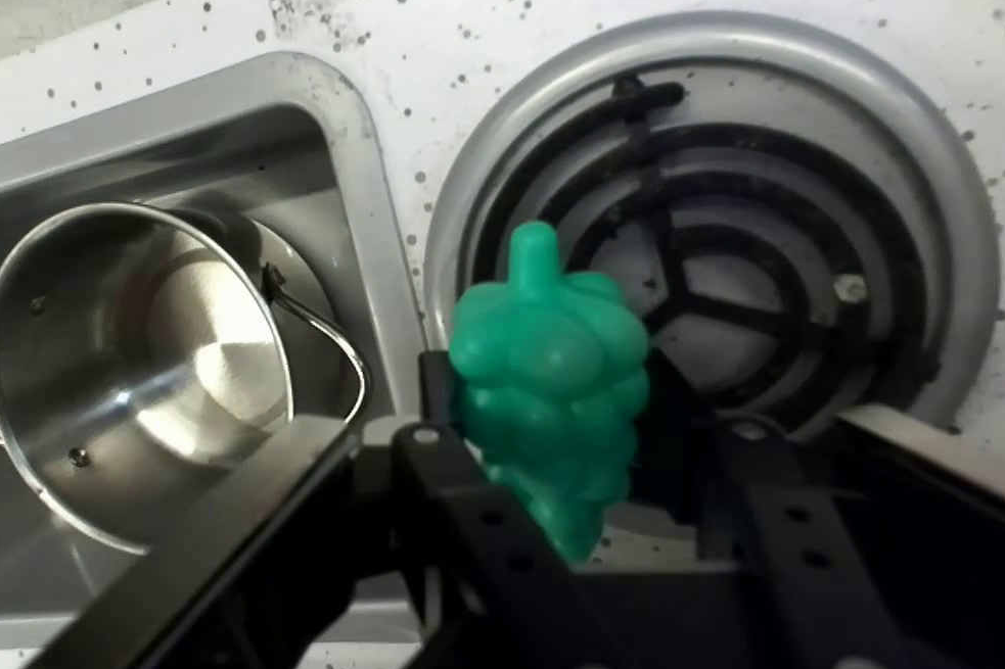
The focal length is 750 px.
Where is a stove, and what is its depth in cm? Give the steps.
Pixel: (741, 168)
Endpoints: (467, 145), (998, 282)
Apparent size = √((998 − 467)² + (282 − 145)²) = 548 px
True size ≈ 13.1 cm
Depth = focal length × true size / apparent size = 750 × 13.1 / 548 = 17.9 cm
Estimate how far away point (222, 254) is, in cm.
23.7
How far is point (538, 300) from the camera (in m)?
0.152
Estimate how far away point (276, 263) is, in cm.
27.9
